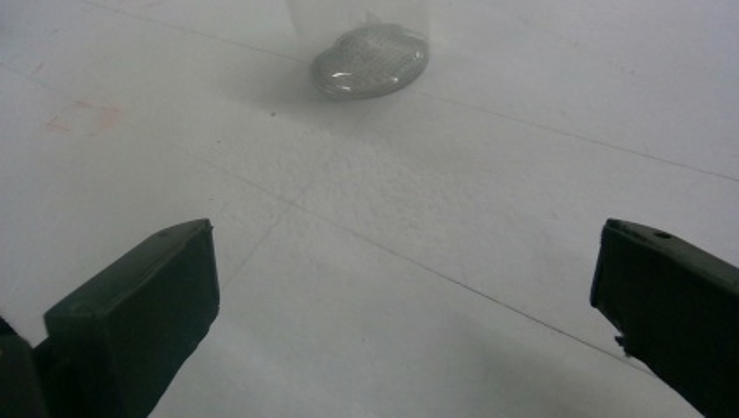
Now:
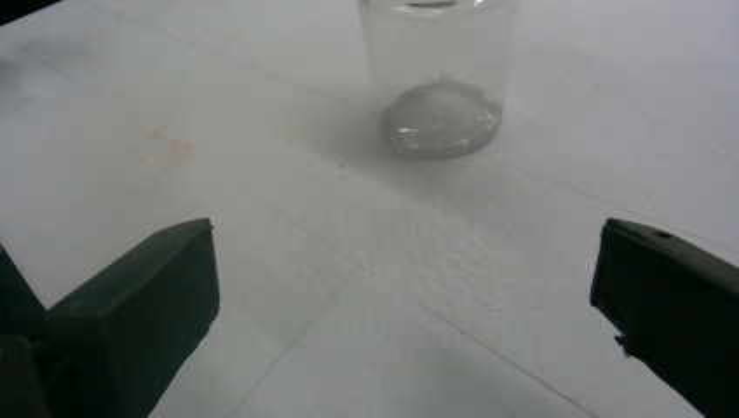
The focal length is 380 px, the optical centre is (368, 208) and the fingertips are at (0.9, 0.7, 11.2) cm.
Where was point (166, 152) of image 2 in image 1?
[92, 119]
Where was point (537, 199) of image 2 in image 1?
[462, 125]
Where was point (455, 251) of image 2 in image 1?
[384, 180]
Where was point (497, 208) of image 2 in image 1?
[424, 137]
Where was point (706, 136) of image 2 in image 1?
[617, 55]
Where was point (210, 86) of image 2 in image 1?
[135, 50]
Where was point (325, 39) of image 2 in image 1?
out of view
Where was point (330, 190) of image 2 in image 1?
[262, 138]
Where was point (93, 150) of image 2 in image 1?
[11, 124]
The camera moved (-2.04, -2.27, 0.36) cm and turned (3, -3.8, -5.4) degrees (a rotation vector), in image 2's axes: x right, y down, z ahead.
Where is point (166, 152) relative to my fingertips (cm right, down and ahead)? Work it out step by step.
Match in image 1: (92, 119)
Lens distortion: small
Corrected for the turn = (92, 119) rotated by (-3, 3.8, 5.4) degrees = (140, 120)
Disparity in y = 120 - 152 = -32 px
Pixels from centre = 120 - 208 = -88 px
Depth = (focal length · move down - pixels from centre · move ahead) / disparity = (380 · (-2.27) - (-88) · 0.36) / (-32) = (-862.6 - (-31.68)) / (-32) = -830.92 / (-32) = 26.0 cm
Right of the camera = (x - centre x) · depth / focal length = (166 - 368) · 26.0 / 380 = -13.8 cm
Down from the camera = (y - centre y) · depth / focal length = (152 - 208) · 26.0 / 380 = -3.8 cm
Offset = (right, down, depth) - fingertips = (-13.8, -3.8, 26.0) - (0.9, 0.7, 11.2) = (-14.7, -4.5, 14.8) cm
If I closed now, would that point be between the fingertips? no
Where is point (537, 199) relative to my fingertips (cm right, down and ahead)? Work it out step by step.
Match in image 1: (462, 125)
Lens distortion: small
Corrected for the turn = (462, 125) rotated by (-3, 3.8, 5.4) degrees = (495, 155)
Disparity in y = 155 - 199 = -44 px
Pixels from centre = 155 - 208 = -53 px
Depth = (focal length · move down - pixels from centre · move ahead) / disparity = (380 · (-2.27) - (-53) · 0.36) / (-44) = (-862.6 - (-19.08)) / (-44) = -843.52 / (-44) = 19.2 cm
Right of the camera = (x - centre x) · depth / focal length = (537 - 368) · 19.2 / 380 = 8.5 cm
Down from the camera = (y - centre y) · depth / focal length = (199 - 208) · 19.2 / 380 = -0.5 cm
Offset = (right, down, depth) - fingertips = (8.5, -0.5, 19.2) - (0.9, 0.7, 11.2) = (7.6, -1.2, 8.0) cm
If I closed now, would that point be between the fingertips? no
